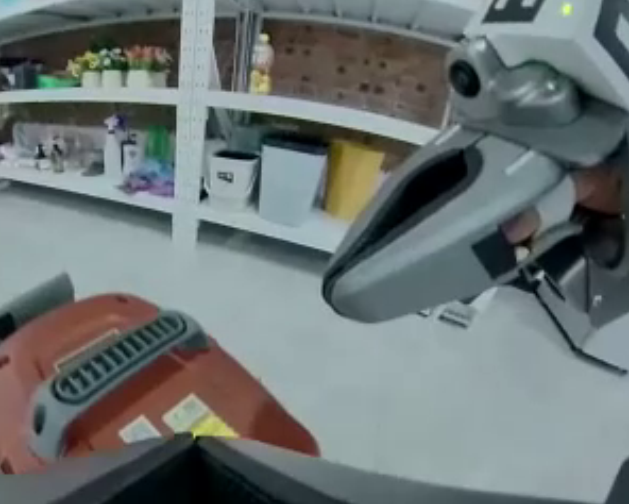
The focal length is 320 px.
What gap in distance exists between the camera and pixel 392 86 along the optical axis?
154.2 cm

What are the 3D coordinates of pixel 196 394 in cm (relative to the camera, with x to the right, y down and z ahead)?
(-7.7, 10.1, 20.0)

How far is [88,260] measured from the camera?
973mm

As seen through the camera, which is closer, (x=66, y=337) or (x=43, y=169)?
(x=66, y=337)

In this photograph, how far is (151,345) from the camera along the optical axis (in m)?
0.17

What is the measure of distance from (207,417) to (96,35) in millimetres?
2160

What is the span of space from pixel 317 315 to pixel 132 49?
4.418 ft

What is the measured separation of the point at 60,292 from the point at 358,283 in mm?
345

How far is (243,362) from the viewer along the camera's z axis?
80.2 cm

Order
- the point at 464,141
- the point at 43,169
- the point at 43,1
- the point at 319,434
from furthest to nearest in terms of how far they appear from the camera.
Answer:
the point at 43,169 → the point at 43,1 → the point at 319,434 → the point at 464,141

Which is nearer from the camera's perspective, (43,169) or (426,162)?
(426,162)

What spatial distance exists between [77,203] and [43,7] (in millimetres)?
991

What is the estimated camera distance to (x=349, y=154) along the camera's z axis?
126.9 centimetres

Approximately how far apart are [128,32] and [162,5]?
0.35m

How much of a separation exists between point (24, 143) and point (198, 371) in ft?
7.25

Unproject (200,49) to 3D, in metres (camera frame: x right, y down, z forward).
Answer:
(-0.324, -0.681, 0.936)

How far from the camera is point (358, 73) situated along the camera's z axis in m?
1.53

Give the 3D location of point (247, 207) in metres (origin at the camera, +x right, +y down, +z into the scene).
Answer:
(-0.248, -0.174, 1.218)

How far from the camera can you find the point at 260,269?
124.5 centimetres

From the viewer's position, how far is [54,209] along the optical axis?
1248mm

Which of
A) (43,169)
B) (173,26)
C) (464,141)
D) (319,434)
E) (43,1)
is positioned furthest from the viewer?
(173,26)

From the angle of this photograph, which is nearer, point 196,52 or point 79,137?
point 196,52

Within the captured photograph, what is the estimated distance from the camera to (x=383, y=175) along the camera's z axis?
1.68 metres
